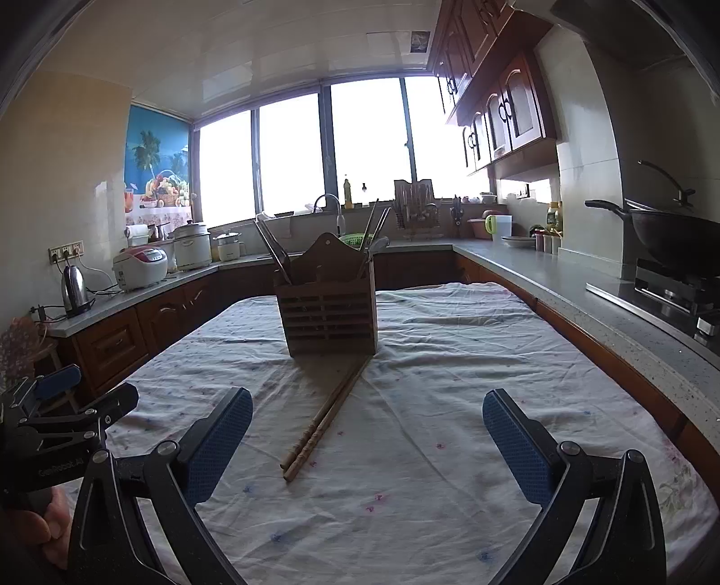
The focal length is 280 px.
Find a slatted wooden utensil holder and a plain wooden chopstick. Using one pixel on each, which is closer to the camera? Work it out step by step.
Slatted wooden utensil holder: pixel (328, 313), depth ≈ 40.6 cm
Plain wooden chopstick: pixel (288, 476), depth ≈ 19.5 cm
Comparison: 19.5 < 40.6
Closer to the camera: plain wooden chopstick
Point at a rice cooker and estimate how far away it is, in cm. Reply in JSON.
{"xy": [191, 238], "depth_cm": 148.0}
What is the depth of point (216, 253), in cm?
181.7
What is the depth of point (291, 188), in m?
2.098
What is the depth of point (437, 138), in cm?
185.3
